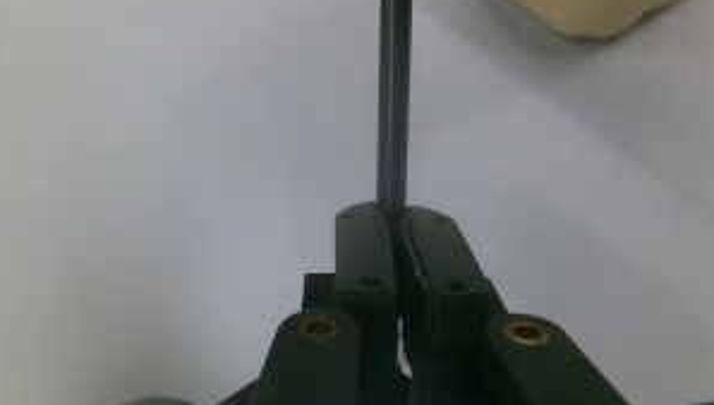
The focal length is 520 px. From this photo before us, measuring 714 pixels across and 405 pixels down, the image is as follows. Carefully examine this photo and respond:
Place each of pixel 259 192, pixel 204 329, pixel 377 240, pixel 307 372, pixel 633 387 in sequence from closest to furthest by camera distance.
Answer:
pixel 307 372
pixel 377 240
pixel 633 387
pixel 204 329
pixel 259 192

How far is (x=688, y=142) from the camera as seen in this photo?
18.9 cm

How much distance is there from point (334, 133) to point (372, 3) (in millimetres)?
73

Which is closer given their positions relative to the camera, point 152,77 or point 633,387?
point 633,387

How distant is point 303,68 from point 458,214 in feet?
0.323

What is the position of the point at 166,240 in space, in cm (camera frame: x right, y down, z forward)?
(-7.6, 1.5, 20.4)

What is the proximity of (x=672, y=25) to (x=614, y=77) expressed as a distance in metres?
0.035

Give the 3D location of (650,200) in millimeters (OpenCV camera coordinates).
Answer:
(101, -1, 182)

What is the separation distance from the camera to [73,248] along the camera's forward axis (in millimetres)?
209

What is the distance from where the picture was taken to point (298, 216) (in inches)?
7.87

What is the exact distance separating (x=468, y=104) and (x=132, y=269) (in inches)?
5.83

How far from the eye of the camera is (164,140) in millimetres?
227

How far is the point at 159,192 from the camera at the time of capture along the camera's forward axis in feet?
0.705

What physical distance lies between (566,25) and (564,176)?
62mm

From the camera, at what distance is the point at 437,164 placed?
20.1 centimetres

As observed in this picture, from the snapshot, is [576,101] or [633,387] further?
[576,101]

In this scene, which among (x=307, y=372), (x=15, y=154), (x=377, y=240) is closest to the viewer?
(x=307, y=372)

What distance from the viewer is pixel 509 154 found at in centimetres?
19.8

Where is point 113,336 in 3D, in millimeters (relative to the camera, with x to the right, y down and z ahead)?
(-90, 50, 189)

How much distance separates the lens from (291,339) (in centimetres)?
6.6

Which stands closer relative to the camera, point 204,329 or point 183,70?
point 204,329

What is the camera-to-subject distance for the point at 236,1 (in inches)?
10.23

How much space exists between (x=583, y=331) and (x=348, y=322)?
12.4cm
